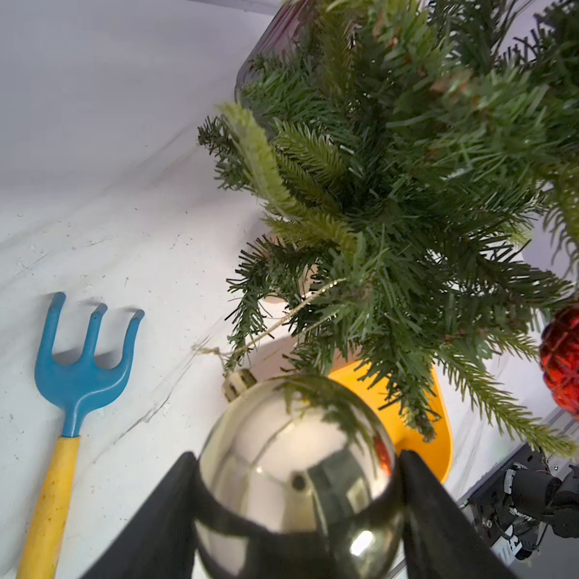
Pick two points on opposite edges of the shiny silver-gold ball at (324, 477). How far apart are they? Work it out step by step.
Real size ≈ 4.8 cm
Endpoints: (200, 477), (398, 477)
Size in the image = 398 - 200 = 198 px
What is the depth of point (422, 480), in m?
0.082
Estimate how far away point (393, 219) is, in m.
0.180
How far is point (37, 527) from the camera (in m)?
0.249
